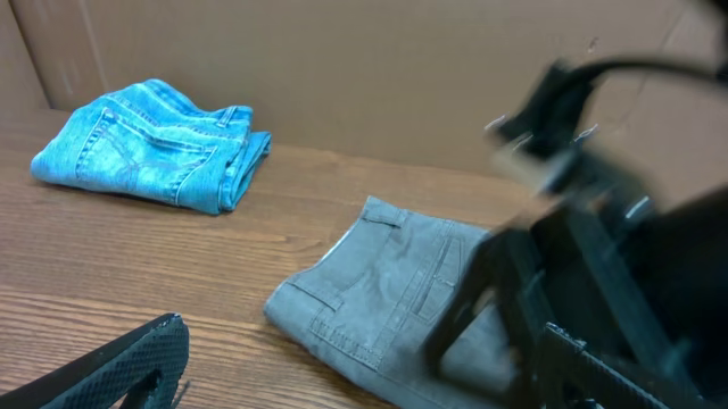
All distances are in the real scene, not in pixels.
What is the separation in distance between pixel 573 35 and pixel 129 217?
1.992ft

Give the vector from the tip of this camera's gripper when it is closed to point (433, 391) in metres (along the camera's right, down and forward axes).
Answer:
(0.047, 0.092, 0.152)

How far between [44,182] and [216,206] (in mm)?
213

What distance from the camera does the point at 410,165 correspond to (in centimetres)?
61.5

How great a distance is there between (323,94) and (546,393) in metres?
0.537

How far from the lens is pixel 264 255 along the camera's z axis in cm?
37.2

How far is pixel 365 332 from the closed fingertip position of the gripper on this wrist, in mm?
192

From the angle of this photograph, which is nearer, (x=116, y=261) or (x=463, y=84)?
(x=116, y=261)

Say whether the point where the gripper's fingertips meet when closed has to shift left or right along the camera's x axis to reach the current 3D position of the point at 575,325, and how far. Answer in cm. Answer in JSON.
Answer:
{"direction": "right", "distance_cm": 6.8}

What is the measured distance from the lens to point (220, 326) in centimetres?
29.1

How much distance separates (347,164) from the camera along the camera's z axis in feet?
1.923

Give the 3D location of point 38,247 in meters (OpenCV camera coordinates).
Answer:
(-0.300, 0.039, 0.335)

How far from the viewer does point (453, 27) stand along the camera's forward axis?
0.508 meters

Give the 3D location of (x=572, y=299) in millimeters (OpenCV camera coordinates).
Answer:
(66, 30, 118)

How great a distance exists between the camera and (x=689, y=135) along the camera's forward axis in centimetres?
57.3

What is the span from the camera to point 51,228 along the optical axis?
0.359m

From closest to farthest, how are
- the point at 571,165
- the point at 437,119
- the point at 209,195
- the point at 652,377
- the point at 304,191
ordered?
the point at 652,377
the point at 571,165
the point at 209,195
the point at 304,191
the point at 437,119

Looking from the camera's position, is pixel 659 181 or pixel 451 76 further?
pixel 659 181

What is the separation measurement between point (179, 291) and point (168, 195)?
0.414 ft

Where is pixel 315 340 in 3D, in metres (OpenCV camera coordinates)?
(-0.036, 0.099, 0.269)

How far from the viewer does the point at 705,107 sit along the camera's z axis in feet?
1.803

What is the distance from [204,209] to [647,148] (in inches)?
26.18

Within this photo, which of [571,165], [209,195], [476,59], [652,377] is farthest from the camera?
[476,59]

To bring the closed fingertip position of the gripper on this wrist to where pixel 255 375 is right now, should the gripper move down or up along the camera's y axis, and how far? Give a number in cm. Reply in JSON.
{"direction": "down", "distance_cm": 8.7}

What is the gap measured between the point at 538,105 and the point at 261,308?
10.17 inches

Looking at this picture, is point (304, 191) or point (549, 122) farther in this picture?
point (304, 191)

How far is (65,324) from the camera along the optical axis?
0.273 m
